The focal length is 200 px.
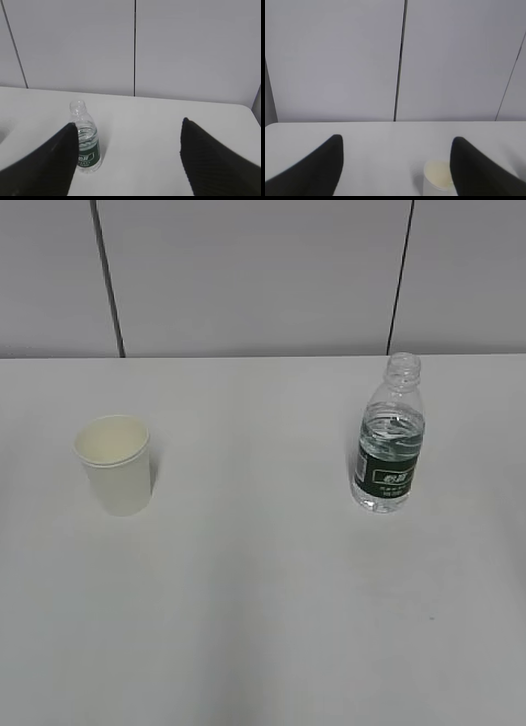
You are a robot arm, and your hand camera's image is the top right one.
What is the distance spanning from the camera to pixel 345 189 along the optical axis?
0.46 m

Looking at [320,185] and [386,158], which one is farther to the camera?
[386,158]

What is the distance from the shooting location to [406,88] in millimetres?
660

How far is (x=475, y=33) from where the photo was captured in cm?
60.8

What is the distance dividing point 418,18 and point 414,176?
1.379ft

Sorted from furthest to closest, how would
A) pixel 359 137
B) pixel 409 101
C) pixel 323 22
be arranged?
pixel 409 101 > pixel 359 137 > pixel 323 22

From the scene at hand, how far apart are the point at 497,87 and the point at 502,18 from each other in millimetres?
237

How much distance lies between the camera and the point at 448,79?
2.193ft

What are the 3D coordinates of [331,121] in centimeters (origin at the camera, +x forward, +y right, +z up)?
(68.8, -22.0, -10.4)

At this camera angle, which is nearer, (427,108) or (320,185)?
(320,185)

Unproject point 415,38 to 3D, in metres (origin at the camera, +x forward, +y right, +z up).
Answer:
(0.587, 0.059, 0.155)

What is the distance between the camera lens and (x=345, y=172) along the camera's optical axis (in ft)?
1.62

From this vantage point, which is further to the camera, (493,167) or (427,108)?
(427,108)

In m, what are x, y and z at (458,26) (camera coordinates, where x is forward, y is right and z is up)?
(0.591, 0.185, 0.189)

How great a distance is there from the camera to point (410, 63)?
622 mm

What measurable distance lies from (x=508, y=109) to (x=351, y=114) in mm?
583

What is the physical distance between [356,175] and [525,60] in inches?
25.10

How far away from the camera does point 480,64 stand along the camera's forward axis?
2.166 feet

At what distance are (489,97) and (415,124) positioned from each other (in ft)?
0.96

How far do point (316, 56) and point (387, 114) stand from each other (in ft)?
0.96

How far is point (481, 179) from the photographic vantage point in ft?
0.27

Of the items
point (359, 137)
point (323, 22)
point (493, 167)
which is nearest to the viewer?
point (493, 167)

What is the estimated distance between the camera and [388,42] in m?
0.58
